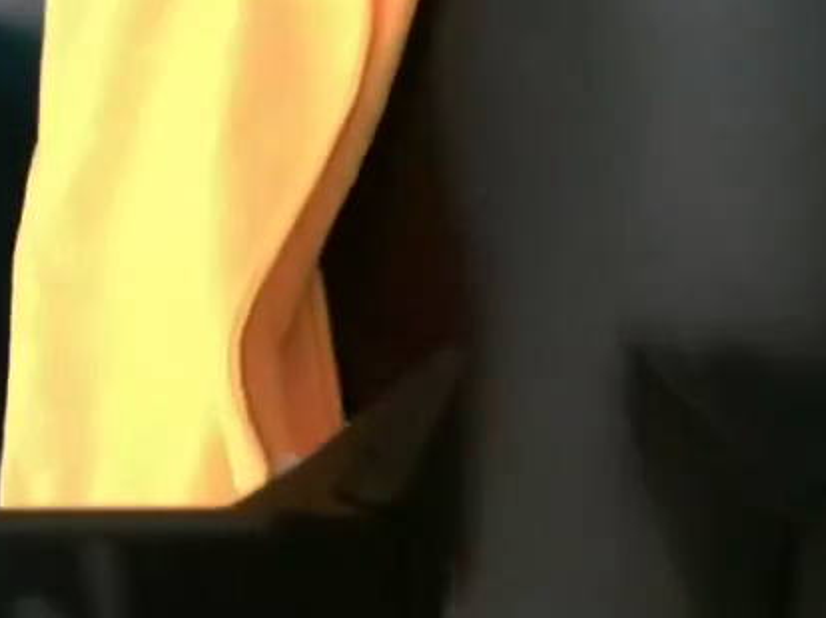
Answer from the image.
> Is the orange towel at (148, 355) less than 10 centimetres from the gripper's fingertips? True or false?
false
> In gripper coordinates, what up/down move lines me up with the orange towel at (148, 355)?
down: 4.5 centimetres
